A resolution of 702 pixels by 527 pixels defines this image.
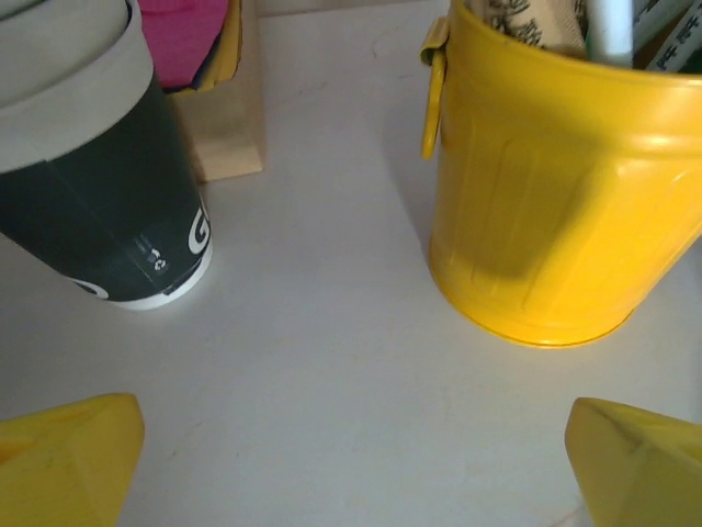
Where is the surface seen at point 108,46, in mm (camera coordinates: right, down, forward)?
(-68, -61, 121)

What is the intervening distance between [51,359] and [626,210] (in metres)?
0.223

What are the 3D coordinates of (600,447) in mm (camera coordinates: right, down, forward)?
(49, 36, 83)

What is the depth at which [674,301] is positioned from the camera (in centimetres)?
17.7

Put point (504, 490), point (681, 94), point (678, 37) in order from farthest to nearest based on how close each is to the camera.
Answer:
point (504, 490) → point (678, 37) → point (681, 94)

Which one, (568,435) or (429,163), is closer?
(568,435)

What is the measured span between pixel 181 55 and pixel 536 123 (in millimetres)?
187

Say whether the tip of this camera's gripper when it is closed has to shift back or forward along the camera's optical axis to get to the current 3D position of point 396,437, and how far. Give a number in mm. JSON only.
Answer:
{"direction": "forward", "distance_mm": 61}

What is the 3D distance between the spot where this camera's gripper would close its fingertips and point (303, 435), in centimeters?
7.3

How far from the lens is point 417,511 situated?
0.141m

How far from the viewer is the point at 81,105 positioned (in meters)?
0.116

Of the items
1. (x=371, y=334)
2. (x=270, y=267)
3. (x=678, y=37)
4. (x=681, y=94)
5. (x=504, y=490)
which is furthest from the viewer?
(x=270, y=267)

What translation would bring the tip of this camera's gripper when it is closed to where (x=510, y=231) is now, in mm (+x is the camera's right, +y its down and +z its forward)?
(48, -44, 37)

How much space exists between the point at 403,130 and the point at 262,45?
0.521 ft

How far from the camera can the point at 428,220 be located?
0.709 feet

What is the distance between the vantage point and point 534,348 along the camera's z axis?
170 millimetres

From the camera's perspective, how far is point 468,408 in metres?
0.159

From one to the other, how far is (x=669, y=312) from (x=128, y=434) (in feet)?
0.647

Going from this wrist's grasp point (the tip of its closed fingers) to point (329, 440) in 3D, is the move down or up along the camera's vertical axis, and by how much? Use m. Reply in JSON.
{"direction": "down", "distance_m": 0.031}

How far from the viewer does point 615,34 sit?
88 millimetres

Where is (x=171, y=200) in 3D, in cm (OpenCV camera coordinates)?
(-6.9, -2.5, 16.8)

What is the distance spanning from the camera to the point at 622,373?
0.161 m

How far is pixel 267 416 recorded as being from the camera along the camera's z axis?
164 mm

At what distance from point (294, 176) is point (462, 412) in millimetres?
153

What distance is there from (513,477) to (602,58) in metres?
0.127

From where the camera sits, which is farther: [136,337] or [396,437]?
[136,337]

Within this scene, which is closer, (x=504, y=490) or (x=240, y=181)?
(x=504, y=490)
